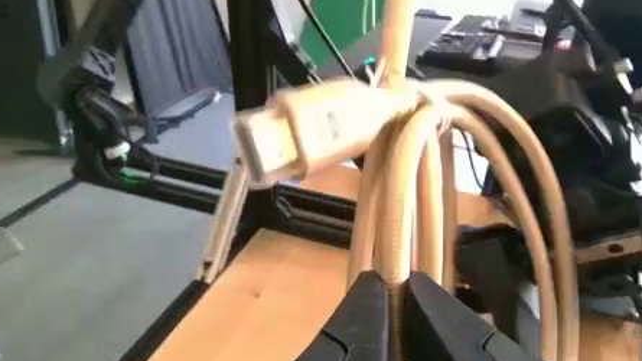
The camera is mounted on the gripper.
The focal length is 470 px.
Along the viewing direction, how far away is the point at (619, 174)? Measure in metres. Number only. 0.197
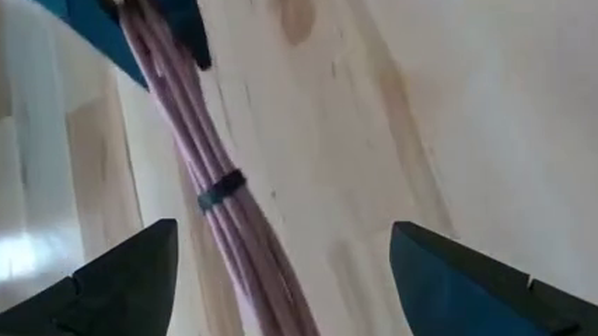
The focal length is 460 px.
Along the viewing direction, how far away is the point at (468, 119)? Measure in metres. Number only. 0.184
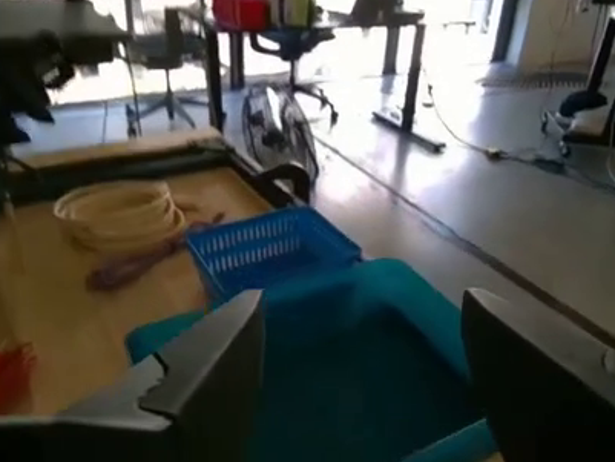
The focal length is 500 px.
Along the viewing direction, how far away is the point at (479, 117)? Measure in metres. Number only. 3.794
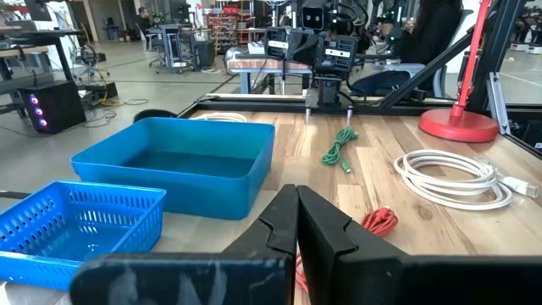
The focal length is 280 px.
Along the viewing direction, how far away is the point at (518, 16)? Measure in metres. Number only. 0.582
